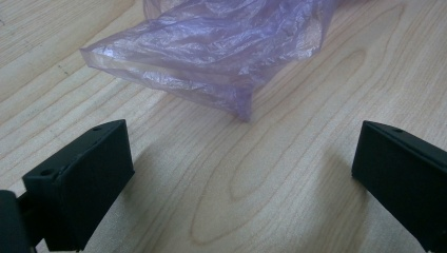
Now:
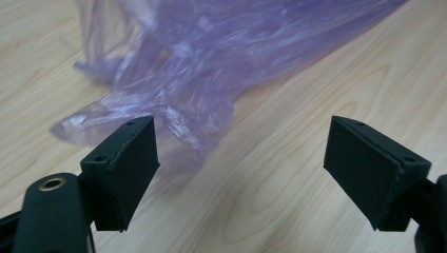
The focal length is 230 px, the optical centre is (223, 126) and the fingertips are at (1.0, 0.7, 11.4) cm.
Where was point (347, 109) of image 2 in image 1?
[355, 57]
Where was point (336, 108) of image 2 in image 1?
[341, 56]
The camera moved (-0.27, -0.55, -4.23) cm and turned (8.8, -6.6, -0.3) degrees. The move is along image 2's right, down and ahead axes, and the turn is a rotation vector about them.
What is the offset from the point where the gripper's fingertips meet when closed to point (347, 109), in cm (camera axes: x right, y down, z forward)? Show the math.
In image 1: (355, 57)
Lens distortion: small
Without the rotation = (355, 57) rotated by (-8.8, 6.6, 0.3) degrees = (388, 91)
Disparity in x = 388 − 347 = 41 px
Pixels from centre = 388 − 223 = 165 px
Depth = (focal length × move right − pixels from centre × move ahead) ÷ disparity = (230 × (-0.27) − 165 × (-4.23)) ÷ 41 = (-62.1 − (-697.95)) ÷ 41 = 635.85 ÷ 41 = 15.5 cm
Right of the camera = (x − centre x) × depth ÷ focal length = (347 − 223) × 15.5 ÷ 230 = 8.4 cm
Down from the camera = (y − centre y) × depth ÷ focal length = (109 − 126) × 15.5 ÷ 230 = -1.1 cm
From the fingertips = (right, down, depth) − fingertips = (8.4, -1.1, 15.5) − (1.0, 0.7, 11.4) = (7.4, -1.8, 4.1) cm
Would the fingertips close on that exact spot? no
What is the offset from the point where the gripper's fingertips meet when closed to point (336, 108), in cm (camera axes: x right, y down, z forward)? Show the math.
In image 1: (341, 56)
Lens distortion: small
Without the rotation = (341, 56) rotated by (-8.8, 6.6, 0.3) degrees = (372, 90)
Disparity in x = 372 − 336 = 36 px
Pixels from centre = 372 − 223 = 149 px
Depth = (focal length × move right − pixels from centre × move ahead) ÷ disparity = (230 × (-0.27) − 149 × (-4.23)) ÷ 36 = (-62.1 − (-630.27)) ÷ 36 = 568.17 ÷ 36 = 15.8 cm
Right of the camera = (x − centre x) × depth ÷ focal length = (336 − 223) × 15.8 ÷ 230 = 7.8 cm
Down from the camera = (y − centre y) × depth ÷ focal length = (108 − 126) × 15.8 ÷ 230 = -1.2 cm
From the fingertips = (right, down, depth) − fingertips = (7.8, -1.2, 15.8) − (1.0, 0.7, 11.4) = (6.8, -1.9, 4.4) cm
Would the fingertips close on that exact spot? no
